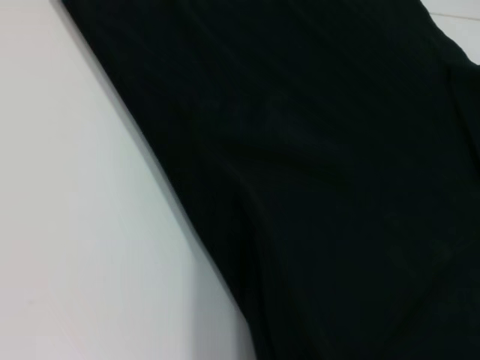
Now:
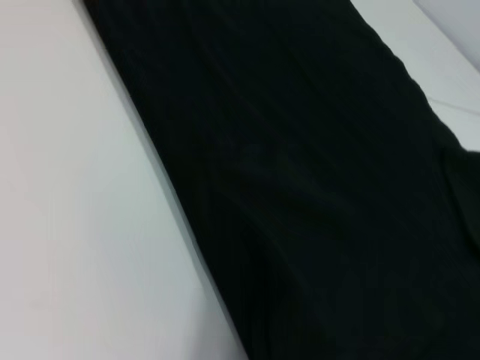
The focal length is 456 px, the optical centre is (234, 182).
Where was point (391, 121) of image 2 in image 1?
[389, 47]
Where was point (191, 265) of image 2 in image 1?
[186, 241]
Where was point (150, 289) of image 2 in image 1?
[147, 272]
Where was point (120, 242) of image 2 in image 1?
[111, 231]
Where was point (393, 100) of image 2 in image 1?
[391, 23]
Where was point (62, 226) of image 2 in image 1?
[51, 225]
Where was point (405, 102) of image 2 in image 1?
[404, 22]
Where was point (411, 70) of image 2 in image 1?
out of view
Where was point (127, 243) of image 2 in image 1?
[119, 230]
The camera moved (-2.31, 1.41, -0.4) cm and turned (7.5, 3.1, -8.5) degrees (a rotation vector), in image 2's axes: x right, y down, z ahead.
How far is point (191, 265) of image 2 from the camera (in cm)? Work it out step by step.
Match in image 1: (186, 241)
Lens distortion: small
Without the rotation = (186, 241) rotated by (-7.5, -3.1, 8.5) degrees = (146, 294)
Parallax in x = 146 - 191 = -45 px
Pixels from centre = 146 - 234 = -88 px
Depth = (focal length * move right - pixels from centre * move ahead) / parallax = (456 * (-2.31) - (-88) * (-0.4)) / (-45) = (-1053.36 - 35.2) / (-45) = -1088.56 / (-45) = 24.2 cm
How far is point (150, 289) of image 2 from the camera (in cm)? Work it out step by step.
Match in image 1: (147, 272)
Lens distortion: small
Without the rotation = (147, 272) rotated by (-7.5, -3.1, 8.5) degrees = (100, 321)
Parallax in x = 100 - 150 = -50 px
Pixels from centre = 100 - 234 = -134 px
Depth = (focal length * move right - pixels from centre * move ahead) / parallax = (456 * (-2.31) - (-134) * (-0.4)) / (-50) = (-1053.36 - 53.6) / (-50) = -1106.96 / (-50) = 22.1 cm
